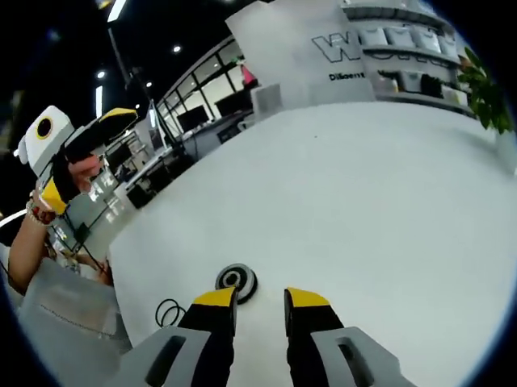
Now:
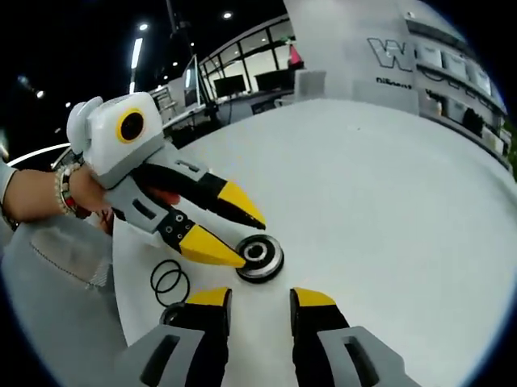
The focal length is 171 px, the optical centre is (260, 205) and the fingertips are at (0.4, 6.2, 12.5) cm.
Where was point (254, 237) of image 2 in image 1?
[229, 268]
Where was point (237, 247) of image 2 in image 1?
[217, 279]
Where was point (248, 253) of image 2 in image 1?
[226, 281]
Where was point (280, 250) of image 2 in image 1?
[252, 273]
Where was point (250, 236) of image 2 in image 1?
[226, 267]
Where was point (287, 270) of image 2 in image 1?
[262, 288]
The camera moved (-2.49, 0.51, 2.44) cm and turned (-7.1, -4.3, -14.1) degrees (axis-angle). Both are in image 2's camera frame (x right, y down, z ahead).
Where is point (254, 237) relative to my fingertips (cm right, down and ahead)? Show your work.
In image 1: (229, 268)
Lens distortion: too large to triangulate
Estimated depth ≈ 14.6 cm
Right of the camera = (x - centre x) · depth / focal length = (254 - 260) · 14.6 / 171 = -0.5 cm
Down from the camera = (y - centre y) · depth / focal length = (237 - 205) · 14.6 / 171 = 2.7 cm
Offset = (right, down, depth) - fingertips = (-0.5, 2.7, 14.6) - (0.4, 6.2, 12.5) = (-0.9, -3.5, 2.1) cm
Between the fingers? no
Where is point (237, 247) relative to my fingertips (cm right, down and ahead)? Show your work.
In image 1: (217, 279)
Lens distortion: too large to triangulate
Estimated depth ≈ 14.3 cm
Right of the camera = (x - centre x) · depth / focal length = (237 - 260) · 14.3 / 171 = -1.9 cm
Down from the camera = (y - centre y) · depth / focal length = (247 - 205) · 14.3 / 171 = 3.5 cm
Offset = (right, down, depth) - fingertips = (-1.9, 3.5, 14.3) - (0.4, 6.2, 12.5) = (-2.3, -2.7, 1.8) cm
Between the fingers? no
